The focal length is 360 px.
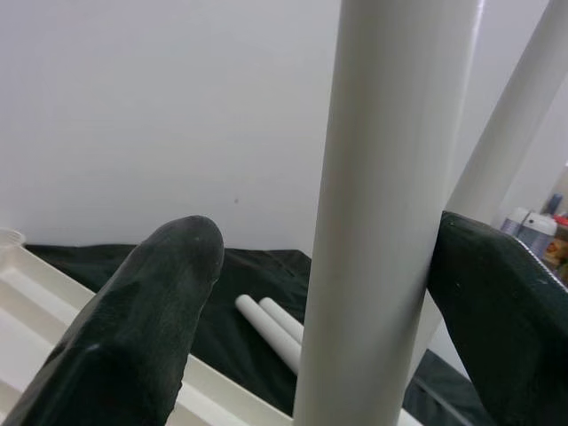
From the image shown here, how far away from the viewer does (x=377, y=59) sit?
73 mm

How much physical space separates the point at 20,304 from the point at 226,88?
0.424m

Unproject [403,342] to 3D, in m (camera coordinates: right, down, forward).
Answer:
(0.027, 0.031, 0.086)

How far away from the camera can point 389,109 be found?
0.074 m

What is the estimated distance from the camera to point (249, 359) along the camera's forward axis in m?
0.460

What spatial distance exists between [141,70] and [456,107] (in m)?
0.532

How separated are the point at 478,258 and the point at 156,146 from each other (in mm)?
568

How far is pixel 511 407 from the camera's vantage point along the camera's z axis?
64mm

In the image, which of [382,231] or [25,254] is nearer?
[382,231]

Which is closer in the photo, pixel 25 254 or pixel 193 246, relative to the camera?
pixel 193 246

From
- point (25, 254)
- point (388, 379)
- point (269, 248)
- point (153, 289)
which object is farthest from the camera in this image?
point (269, 248)

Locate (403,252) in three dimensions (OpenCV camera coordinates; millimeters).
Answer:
(26, 9, 81)

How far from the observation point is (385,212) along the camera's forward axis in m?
0.079

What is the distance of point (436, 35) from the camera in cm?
7.0

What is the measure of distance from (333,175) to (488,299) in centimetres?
4.0

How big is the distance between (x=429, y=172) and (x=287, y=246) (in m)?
0.771

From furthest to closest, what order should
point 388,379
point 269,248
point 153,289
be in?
1. point 269,248
2. point 388,379
3. point 153,289

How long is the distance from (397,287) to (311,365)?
30mm

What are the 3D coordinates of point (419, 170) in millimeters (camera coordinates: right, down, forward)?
(28, -9, 77)

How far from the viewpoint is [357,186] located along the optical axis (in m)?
0.079

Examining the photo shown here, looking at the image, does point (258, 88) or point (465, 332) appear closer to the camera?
point (465, 332)

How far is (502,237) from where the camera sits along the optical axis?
2.98 inches

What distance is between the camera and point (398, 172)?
0.252 feet
